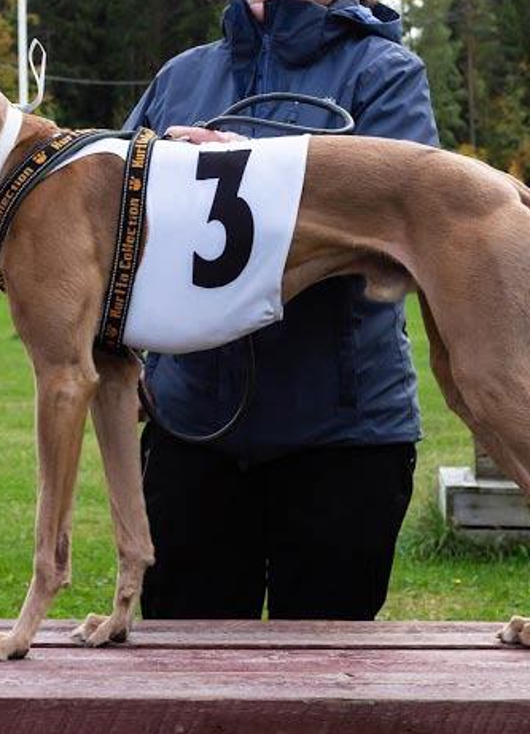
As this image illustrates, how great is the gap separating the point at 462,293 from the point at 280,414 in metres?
0.99

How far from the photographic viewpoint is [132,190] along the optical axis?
3.51 meters

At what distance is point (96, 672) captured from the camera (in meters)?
3.20

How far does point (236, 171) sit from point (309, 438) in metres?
0.99

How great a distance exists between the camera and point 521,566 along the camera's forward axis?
8.04 m

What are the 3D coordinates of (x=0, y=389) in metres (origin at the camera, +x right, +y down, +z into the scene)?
(-3.09, 0.26, 17.62)

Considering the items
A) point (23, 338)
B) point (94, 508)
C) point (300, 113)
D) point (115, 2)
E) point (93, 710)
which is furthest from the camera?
point (115, 2)

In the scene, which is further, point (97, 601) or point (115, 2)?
point (115, 2)

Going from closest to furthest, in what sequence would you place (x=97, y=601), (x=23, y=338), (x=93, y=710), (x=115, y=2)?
(x=93, y=710) < (x=23, y=338) < (x=97, y=601) < (x=115, y=2)

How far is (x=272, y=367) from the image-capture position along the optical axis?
13.8 ft

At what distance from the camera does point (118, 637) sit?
3.62 metres

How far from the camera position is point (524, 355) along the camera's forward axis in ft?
11.0

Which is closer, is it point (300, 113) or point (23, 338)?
point (23, 338)

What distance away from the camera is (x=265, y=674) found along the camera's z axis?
3.19 m

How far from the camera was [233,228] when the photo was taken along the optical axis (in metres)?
3.47

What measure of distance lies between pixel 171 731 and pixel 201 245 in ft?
3.74

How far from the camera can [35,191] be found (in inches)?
139

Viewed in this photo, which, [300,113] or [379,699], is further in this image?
[300,113]

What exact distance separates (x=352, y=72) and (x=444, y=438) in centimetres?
919

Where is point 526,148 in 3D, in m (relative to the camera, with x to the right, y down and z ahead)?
(11.59, -9.68, 66.74)

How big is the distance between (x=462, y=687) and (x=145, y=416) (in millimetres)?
1684

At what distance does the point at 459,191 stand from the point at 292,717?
1.25 m

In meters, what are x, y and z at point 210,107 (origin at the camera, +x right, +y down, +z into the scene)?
(-0.16, -0.75, 4.38)
